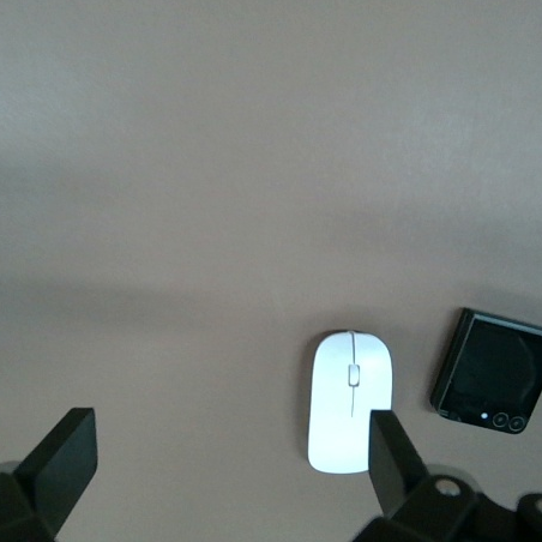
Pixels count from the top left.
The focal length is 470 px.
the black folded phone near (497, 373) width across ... 8cm
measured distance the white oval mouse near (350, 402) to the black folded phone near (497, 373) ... 11cm
